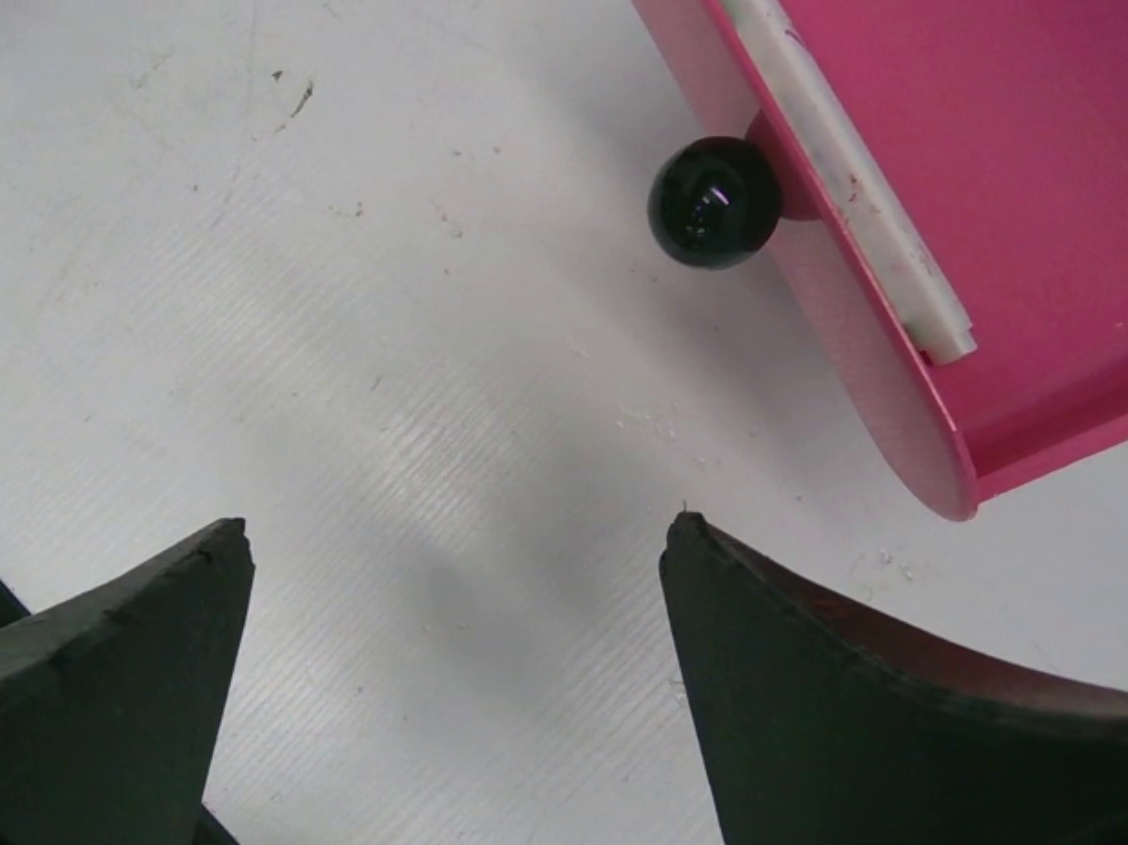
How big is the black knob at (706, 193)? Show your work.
Actual size ≈ 2.9 cm
Edge pixels: (680, 154), (748, 255)
Size in pixels = sqrt((748 - 680)^2 + (255 - 154)^2) = 122 px
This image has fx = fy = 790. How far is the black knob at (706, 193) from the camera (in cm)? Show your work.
Depth = focal length * actual size / size in pixels = 790 * 2.9 / 122 = 18.8 cm
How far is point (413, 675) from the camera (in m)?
0.310
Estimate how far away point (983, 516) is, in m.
0.304
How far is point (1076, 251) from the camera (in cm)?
18.8
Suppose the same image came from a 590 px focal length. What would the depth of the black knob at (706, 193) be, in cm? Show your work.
Depth = focal length * actual size / size in pixels = 590 * 2.9 / 122 = 14.0 cm
